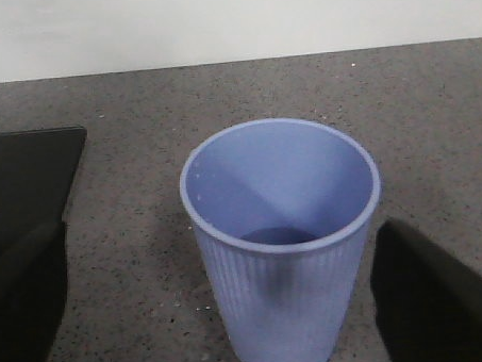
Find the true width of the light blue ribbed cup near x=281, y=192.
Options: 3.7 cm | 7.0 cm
7.0 cm
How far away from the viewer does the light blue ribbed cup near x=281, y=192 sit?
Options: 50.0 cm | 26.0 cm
26.0 cm
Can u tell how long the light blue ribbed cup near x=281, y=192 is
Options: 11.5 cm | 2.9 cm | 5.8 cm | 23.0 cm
11.5 cm
